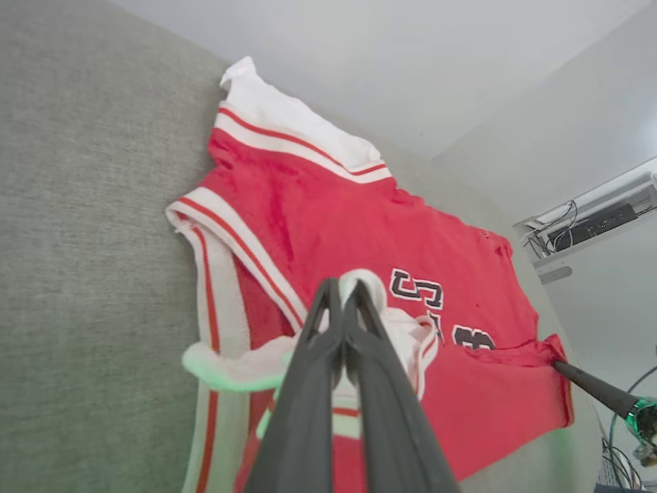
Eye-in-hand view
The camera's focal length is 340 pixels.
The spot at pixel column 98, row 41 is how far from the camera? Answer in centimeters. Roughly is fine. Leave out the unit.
21
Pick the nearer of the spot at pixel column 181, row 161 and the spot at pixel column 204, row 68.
spot at pixel column 181, row 161
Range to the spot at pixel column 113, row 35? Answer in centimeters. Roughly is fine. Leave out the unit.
22
